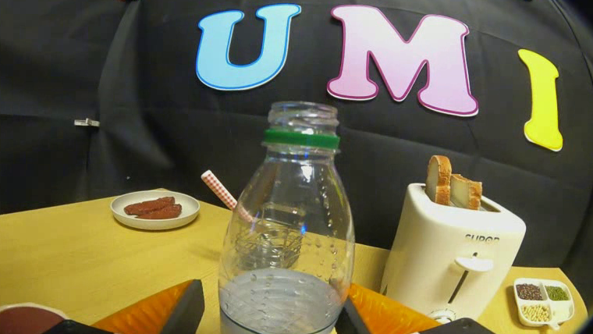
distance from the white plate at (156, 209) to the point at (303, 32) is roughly 60.7 centimeters
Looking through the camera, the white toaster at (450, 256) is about 17.5 centimeters away.
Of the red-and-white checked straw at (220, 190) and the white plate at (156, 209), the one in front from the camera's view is the red-and-white checked straw.
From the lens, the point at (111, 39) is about 76.3 centimeters away.
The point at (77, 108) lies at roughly 71.2 centimeters from the camera.
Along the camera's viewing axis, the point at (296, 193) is 9.8 centimeters out.
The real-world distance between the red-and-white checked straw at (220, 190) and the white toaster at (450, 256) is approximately 25.7 centimeters.
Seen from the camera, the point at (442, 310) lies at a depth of 17.3 centimeters.
